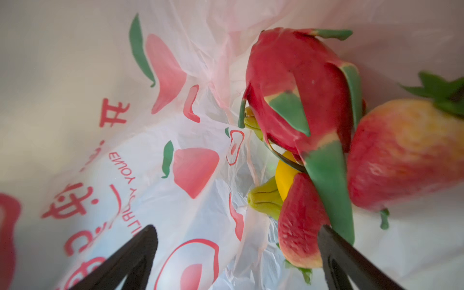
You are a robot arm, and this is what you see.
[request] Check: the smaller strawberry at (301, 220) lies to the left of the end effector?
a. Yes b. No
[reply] b
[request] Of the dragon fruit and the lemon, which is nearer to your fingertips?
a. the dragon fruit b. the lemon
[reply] a
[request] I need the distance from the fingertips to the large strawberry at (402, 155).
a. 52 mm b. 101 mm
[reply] b
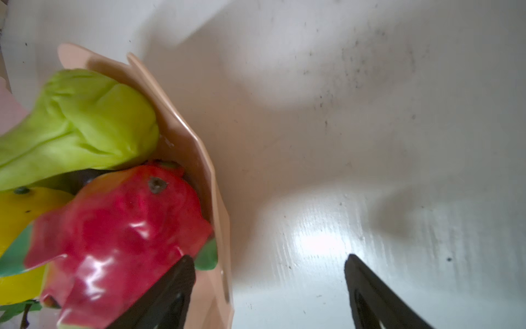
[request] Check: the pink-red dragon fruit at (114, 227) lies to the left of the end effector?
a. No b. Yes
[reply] b
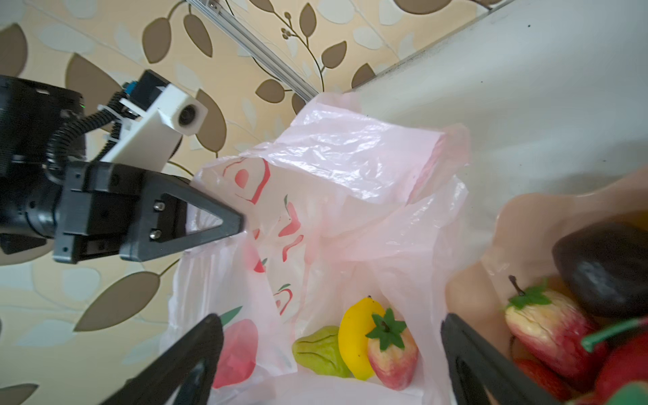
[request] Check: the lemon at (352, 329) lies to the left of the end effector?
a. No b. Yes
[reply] a
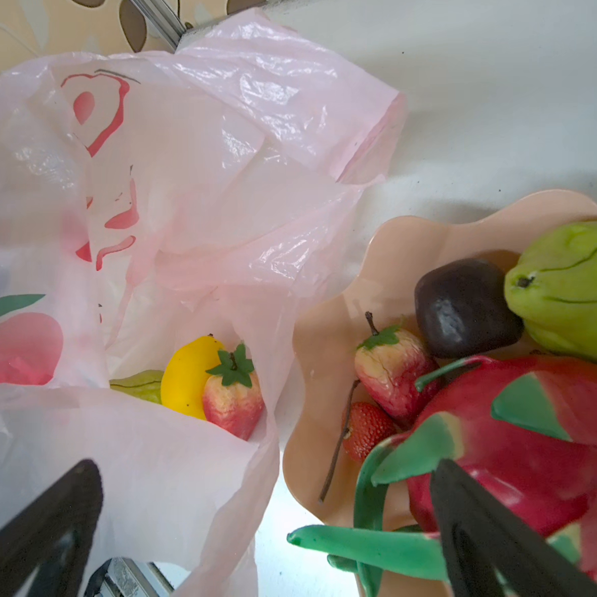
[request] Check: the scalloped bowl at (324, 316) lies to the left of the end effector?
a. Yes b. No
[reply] b
